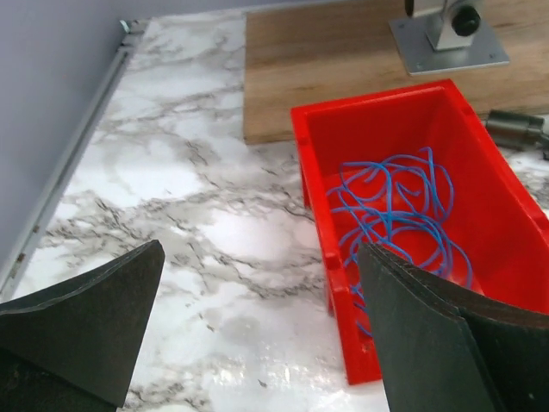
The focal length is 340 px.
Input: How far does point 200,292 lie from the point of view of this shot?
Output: 26.0cm
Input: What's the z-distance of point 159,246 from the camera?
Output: 14.3cm
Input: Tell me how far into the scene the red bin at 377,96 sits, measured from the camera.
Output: 24.1cm
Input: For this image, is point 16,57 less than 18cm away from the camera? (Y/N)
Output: N
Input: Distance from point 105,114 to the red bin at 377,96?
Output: 31.0cm
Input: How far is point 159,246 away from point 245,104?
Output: 24.1cm
